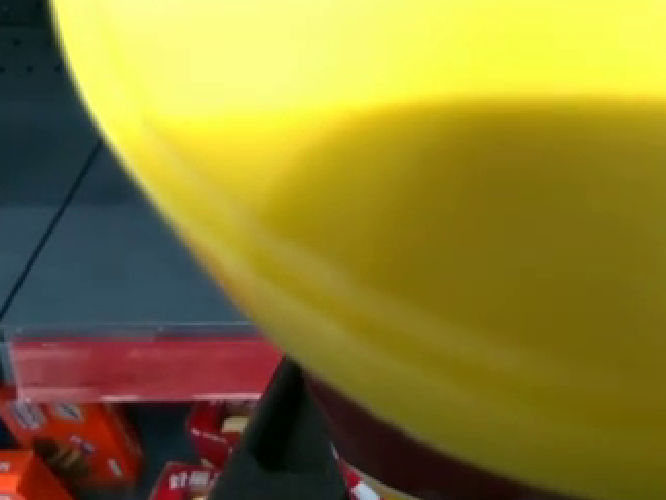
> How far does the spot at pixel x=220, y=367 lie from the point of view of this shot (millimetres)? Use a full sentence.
The camera is separated from the spot at pixel x=220, y=367 by 390 mm.
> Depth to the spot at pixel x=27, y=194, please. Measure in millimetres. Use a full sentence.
The depth of the spot at pixel x=27, y=194 is 518 mm.
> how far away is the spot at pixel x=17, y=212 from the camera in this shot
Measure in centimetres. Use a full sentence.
The estimated depth of the spot at pixel x=17, y=212 from the camera is 50 cm.
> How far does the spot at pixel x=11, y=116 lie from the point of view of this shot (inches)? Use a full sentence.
The range from the camera to the spot at pixel x=11, y=116 is 24 in.
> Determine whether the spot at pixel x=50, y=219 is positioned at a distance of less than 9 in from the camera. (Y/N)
N
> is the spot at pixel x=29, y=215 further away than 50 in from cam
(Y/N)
N
